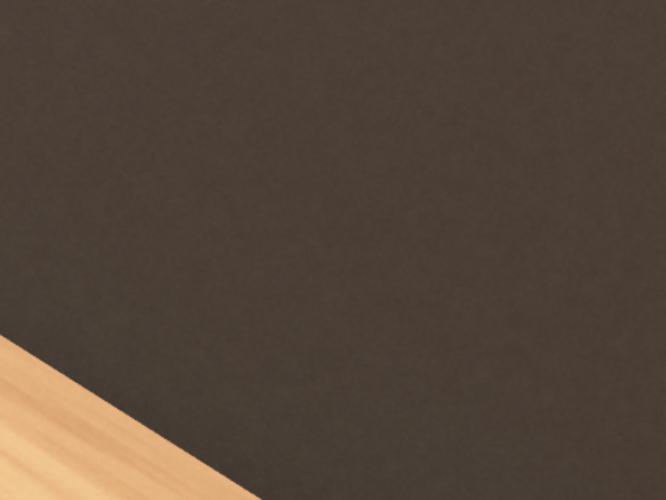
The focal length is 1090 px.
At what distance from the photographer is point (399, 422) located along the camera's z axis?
0.904ft

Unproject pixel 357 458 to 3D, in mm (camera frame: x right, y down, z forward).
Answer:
(6, 54, 288)

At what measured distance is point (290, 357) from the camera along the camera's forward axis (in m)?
0.293

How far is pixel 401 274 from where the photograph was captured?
0.262 m

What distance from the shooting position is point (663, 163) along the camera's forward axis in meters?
0.215

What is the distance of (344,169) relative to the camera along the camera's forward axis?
264 mm

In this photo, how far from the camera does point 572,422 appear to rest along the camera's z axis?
24.4 cm

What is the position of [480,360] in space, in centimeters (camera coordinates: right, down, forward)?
(3.4, 2.5, 25.5)

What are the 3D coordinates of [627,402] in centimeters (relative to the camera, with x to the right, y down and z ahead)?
(6.1, 3.2, 23.5)

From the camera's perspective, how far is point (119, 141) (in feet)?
1.026

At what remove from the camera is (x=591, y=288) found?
232mm

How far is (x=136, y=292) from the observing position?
32.6 cm
